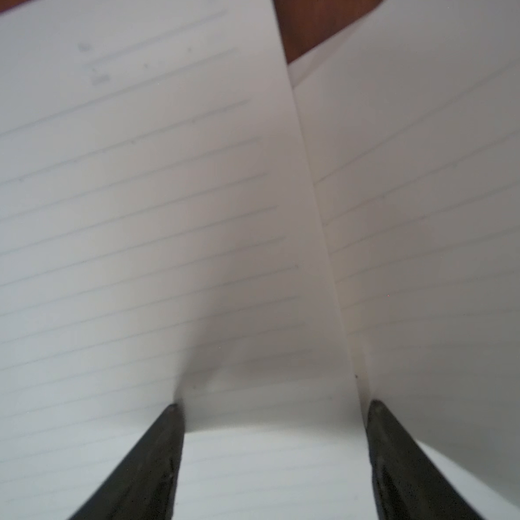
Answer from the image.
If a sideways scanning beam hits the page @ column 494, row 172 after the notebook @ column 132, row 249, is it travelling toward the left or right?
right
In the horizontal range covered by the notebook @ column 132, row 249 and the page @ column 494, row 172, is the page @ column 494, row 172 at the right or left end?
right
